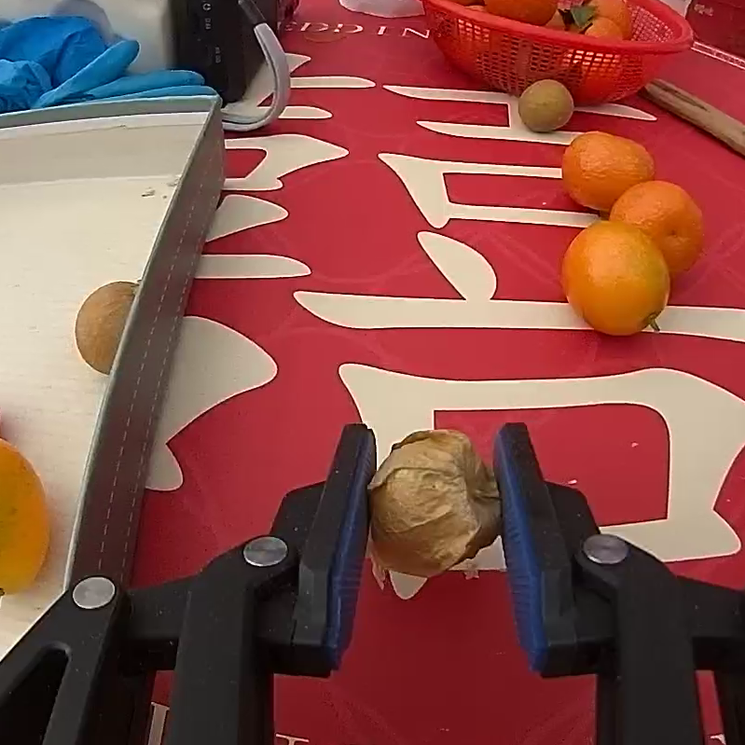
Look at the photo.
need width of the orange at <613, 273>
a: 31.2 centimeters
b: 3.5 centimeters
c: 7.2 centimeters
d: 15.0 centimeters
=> b
